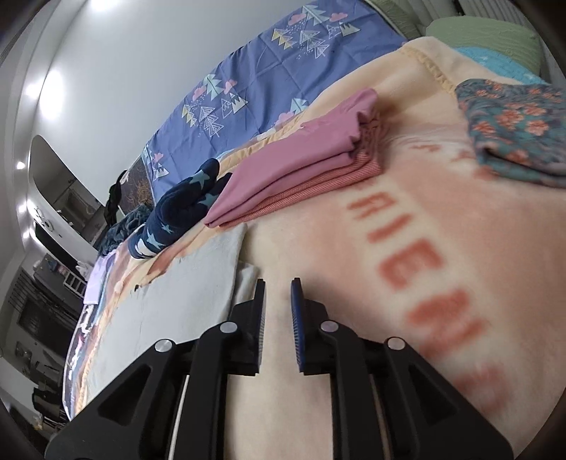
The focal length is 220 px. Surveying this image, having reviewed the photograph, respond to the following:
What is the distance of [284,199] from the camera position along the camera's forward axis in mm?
202

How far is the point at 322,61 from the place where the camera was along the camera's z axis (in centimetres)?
67.1

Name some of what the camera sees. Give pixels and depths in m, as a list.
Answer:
- navy star-print garment (180, 209): 0.382 m
- blue patterned sheet (265, 78): 0.773 m

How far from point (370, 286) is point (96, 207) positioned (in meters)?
4.575

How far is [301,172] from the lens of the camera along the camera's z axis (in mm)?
177

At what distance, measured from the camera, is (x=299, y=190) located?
0.622 feet

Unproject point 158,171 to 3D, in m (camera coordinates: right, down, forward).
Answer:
(-0.717, -0.337, 1.092)

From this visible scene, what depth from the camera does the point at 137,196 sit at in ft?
4.006

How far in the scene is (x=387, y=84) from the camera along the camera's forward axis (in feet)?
0.988

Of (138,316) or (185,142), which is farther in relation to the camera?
(185,142)

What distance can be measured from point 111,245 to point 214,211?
1.304 m

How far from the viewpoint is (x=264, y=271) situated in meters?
0.157

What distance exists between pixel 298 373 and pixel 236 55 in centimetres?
112.5

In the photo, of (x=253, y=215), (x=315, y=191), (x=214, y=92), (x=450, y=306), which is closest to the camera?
(x=450, y=306)

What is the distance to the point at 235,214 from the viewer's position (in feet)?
0.755

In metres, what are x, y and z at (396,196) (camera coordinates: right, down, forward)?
(0.073, -0.021, 0.123)

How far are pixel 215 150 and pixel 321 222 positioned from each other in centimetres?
94.5

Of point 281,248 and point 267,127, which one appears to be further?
point 267,127
